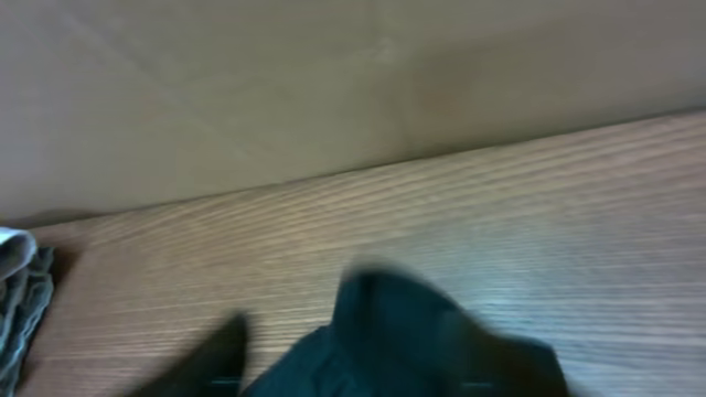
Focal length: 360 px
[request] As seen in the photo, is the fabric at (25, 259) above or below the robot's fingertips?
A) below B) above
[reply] B) above
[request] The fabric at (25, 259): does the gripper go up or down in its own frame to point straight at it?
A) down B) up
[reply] A) down
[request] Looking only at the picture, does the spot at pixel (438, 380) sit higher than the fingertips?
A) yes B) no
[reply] B) no
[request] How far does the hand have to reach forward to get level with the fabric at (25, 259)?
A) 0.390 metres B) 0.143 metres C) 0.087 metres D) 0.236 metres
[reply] D) 0.236 metres
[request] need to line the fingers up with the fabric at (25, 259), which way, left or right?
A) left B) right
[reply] A) left
